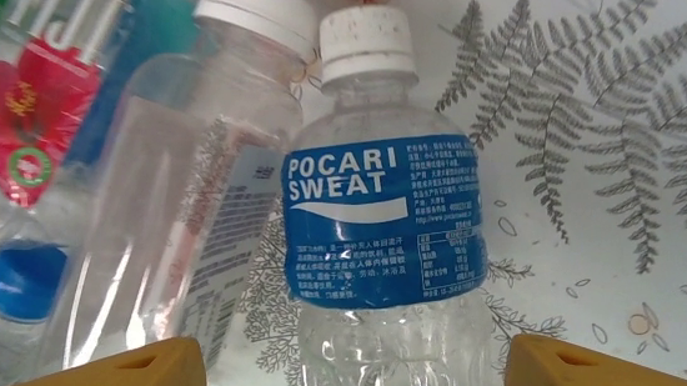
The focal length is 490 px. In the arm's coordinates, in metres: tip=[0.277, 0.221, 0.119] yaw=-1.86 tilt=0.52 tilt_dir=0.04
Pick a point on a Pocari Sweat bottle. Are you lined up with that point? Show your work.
Pocari Sweat bottle: pixel (385, 269)
Going straight down, the gripper lands at: (381, 313)
Error right in the picture: about 0.002 m
Error up in the picture: about 0.012 m
Picture right, in the arm's axes = (cos(yaw), sin(yaw)) = (cos(-1.86), sin(-1.86)) = (-0.285, -0.958)
Picture up, in the arm's axes = (-sin(yaw), cos(yaw)) = (0.958, -0.285)
Move = error right * picture right + error up * picture up = 0.002 * (-0.285, -0.958) + 0.012 * (0.958, -0.285) = (0.011, -0.005) m
New position = tip + move = (0.277, 0.221) + (0.011, -0.005) = (0.288, 0.216) m
Length of the move = sqrt(0.011^2 + (-0.005)^2) = 0.012 m
Lined up (within 0.02 m)? 0.012 < 0.02, so yes
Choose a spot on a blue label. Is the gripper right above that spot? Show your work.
Blue label: pixel (382, 214)
Going straight down, the gripper lands at: (381, 313)
Error right in the picture: about 0.001 m
Error up in the picture: about 0.027 m
Picture right, in the arm's axes = (cos(yaw), sin(yaw)) = (cos(-1.86), sin(-1.86)) = (-0.285, -0.958)
Picture up, in the arm's axes = (-sin(yaw), cos(yaw)) = (0.958, -0.285)
Move = error right * picture right + error up * picture up = 0.001 * (-0.285, -0.958) + 0.027 * (0.958, -0.285) = (0.026, -0.009) m
New position = tip + move = (0.277, 0.221) + (0.026, -0.009) = (0.303, 0.212) m
Length of the move = sqrt(0.026^2 + (-0.009)^2) = 0.028 m
Lined up (within 0.02 m)? 0.028 >= 0.02, so no
